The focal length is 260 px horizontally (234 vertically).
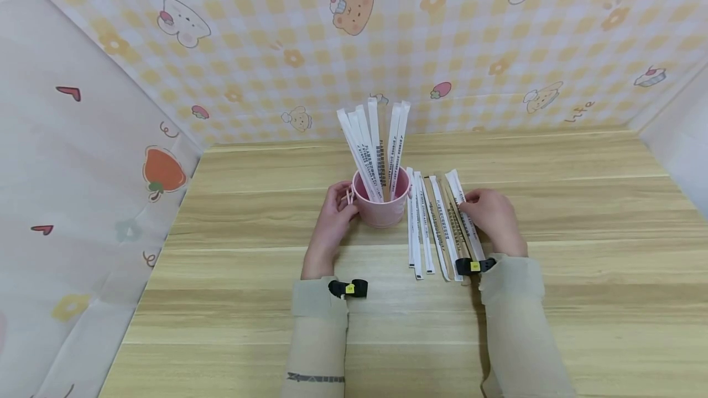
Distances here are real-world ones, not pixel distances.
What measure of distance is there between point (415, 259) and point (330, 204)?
0.183m

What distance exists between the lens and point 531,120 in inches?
22.78

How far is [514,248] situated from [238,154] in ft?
1.975

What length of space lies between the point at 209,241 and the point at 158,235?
3.83 inches

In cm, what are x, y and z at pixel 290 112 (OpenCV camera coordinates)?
(-14.7, -20.6, 55.7)

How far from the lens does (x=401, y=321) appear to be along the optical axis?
1.315ft

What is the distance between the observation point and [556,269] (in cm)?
43.0

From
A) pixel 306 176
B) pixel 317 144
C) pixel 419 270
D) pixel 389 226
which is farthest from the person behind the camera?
pixel 317 144

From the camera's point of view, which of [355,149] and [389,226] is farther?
[389,226]

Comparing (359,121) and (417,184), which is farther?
(417,184)

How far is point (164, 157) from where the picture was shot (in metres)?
0.524

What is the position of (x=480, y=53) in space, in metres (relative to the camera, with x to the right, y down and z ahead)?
(0.213, -0.280, 0.449)

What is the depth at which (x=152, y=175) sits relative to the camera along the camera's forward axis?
0.498 m

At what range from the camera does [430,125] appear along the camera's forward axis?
1.971ft

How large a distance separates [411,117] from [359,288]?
0.417m

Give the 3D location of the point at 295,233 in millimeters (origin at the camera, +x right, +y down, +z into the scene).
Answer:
(-123, 75, 504)

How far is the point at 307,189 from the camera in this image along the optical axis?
55.4 centimetres

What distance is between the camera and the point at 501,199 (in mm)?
414

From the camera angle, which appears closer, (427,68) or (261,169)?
(427,68)

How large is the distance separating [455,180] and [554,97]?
11.00 inches

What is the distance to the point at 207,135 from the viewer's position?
61.7 centimetres

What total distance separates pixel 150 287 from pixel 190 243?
3.93 inches

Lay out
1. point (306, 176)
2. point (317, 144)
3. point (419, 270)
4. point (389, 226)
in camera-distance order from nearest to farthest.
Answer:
point (419, 270) < point (389, 226) < point (306, 176) < point (317, 144)
